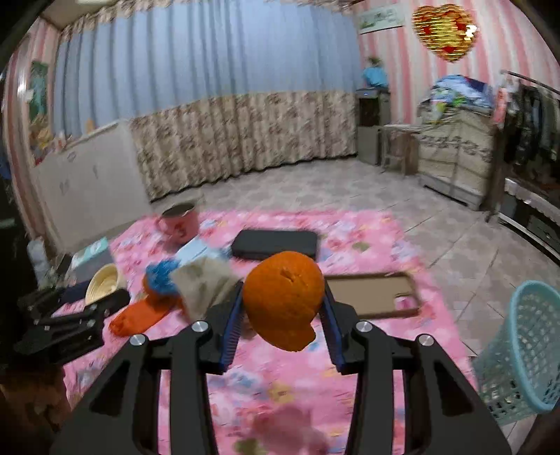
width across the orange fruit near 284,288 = 3.9 centimeters.
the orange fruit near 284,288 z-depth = 9.7 centimeters.
